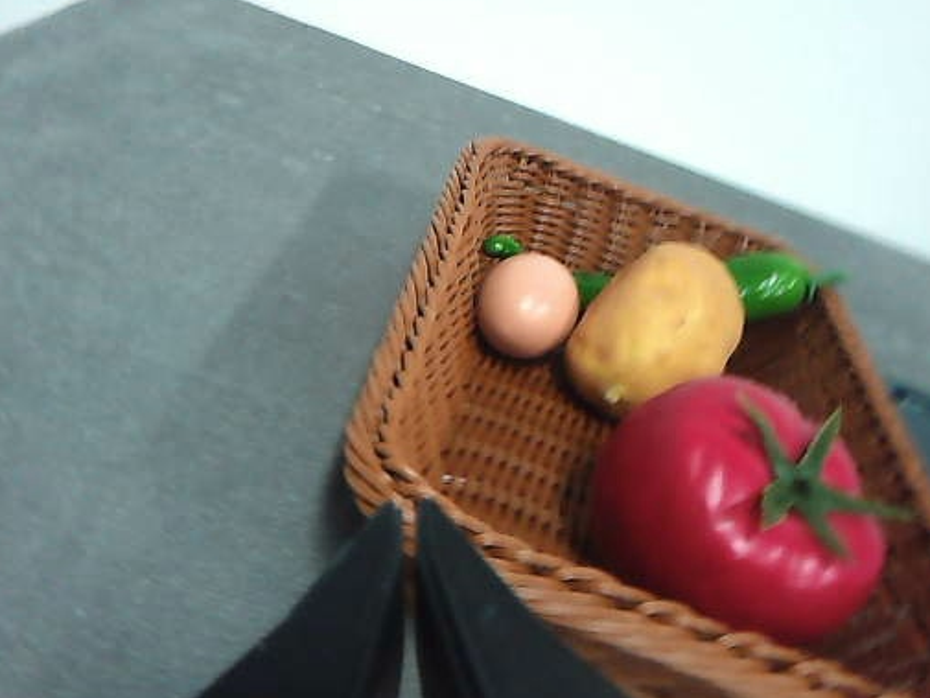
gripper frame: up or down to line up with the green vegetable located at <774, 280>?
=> down
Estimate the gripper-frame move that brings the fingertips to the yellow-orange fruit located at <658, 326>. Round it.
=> right 9 cm, then down 4 cm, then forward 19 cm
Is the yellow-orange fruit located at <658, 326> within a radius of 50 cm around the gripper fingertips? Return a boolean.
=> true
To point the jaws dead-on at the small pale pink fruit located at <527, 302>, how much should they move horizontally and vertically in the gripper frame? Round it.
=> right 5 cm, then down 4 cm
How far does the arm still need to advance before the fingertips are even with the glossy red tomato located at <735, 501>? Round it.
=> 10 cm
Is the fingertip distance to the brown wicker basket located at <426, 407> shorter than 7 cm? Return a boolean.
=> false
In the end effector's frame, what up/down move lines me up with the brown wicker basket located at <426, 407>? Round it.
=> down 5 cm
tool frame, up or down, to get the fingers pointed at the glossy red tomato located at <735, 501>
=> down
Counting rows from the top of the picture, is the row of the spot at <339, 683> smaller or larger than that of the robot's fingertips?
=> larger
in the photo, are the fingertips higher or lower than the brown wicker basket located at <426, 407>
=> lower
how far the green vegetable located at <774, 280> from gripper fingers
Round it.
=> 33 cm
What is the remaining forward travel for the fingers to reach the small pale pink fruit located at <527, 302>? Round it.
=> 22 cm
